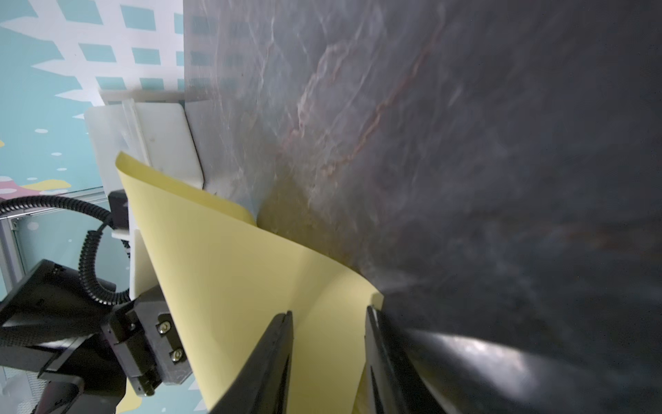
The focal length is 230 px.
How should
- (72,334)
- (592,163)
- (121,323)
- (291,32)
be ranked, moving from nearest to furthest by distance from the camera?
(592,163) → (291,32) → (121,323) → (72,334)

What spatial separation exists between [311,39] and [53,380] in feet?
1.06

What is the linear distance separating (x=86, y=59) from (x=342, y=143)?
414mm

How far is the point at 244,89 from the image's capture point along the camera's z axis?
6.17 inches

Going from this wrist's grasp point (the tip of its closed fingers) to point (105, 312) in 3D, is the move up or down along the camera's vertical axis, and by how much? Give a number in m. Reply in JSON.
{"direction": "down", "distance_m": 0.049}

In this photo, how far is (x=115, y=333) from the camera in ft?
0.59

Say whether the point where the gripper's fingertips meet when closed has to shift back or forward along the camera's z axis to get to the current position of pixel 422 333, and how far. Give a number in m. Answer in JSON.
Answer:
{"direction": "back", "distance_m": 0.017}

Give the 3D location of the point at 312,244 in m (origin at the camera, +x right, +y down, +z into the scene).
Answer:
(-0.007, 0.023, 0.130)

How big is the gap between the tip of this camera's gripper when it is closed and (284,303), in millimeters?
25

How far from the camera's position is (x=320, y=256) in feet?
0.37

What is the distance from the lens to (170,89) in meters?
0.40

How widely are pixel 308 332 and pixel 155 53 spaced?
407mm

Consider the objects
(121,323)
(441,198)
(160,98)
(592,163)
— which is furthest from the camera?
(160,98)

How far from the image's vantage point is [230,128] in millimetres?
208

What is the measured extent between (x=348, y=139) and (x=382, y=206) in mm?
26

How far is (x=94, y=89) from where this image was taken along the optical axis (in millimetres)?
349

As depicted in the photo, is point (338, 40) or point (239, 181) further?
point (239, 181)

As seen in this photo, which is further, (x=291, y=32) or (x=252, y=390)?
(x=291, y=32)

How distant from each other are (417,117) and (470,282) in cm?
4.3

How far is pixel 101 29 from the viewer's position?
274mm

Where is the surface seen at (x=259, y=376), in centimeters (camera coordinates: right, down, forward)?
(-2.0, 4.8, 6.8)

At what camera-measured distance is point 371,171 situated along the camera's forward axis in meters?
0.08

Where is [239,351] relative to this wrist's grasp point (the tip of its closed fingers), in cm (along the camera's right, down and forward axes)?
(-3.9, 1.3, 0.9)

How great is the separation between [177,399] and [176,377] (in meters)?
0.74

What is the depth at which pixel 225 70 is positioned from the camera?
0.18 meters

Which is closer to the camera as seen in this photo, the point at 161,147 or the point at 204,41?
the point at 204,41

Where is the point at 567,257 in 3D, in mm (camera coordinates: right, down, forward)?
(46, 10, 44)
